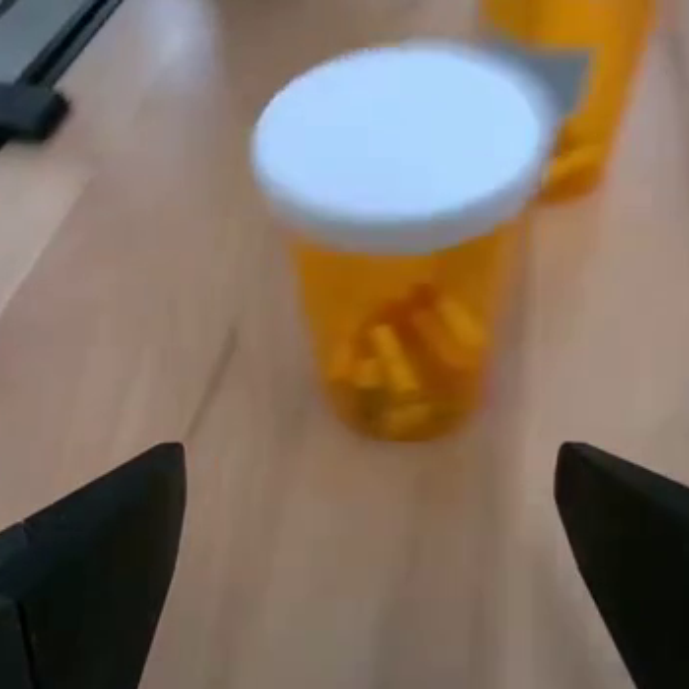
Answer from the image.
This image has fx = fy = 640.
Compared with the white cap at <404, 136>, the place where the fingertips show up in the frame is lower.
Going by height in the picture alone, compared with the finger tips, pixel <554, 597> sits lower.
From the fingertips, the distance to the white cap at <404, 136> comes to 0.053 meters.
